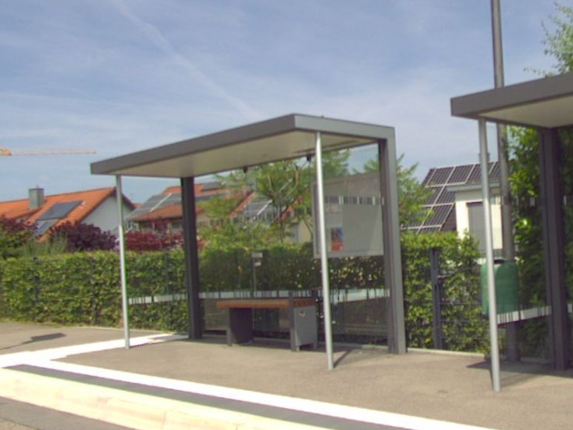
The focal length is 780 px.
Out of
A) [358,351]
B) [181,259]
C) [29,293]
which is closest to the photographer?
[358,351]

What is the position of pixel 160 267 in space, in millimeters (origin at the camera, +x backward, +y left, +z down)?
(-13647, 2108, 887)

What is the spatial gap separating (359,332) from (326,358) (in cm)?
117

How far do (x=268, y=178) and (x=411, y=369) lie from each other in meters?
5.57

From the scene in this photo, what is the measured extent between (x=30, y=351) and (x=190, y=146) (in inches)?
181

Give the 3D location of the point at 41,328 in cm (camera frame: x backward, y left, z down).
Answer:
(-1613, 483, 221)

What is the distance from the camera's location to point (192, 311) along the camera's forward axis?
13250 mm

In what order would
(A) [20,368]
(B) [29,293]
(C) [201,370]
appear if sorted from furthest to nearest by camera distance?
(B) [29,293] → (A) [20,368] → (C) [201,370]

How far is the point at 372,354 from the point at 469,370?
1.71m

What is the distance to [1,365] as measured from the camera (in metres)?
10.5

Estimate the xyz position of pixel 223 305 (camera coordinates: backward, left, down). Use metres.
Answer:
(-10.75, 0.84, 1.21)

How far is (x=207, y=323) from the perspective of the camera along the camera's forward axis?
1266 centimetres

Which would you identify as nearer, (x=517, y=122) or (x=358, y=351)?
(x=517, y=122)

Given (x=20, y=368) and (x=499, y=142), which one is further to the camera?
(x=20, y=368)

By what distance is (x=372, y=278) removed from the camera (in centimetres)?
1059

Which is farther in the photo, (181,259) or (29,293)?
(29,293)

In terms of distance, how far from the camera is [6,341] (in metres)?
13.9

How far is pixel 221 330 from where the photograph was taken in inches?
495

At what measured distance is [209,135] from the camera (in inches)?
370

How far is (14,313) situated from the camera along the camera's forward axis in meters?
18.0

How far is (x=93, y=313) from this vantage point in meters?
15.2

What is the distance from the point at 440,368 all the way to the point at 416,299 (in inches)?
62.8

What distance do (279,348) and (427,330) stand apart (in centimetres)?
207
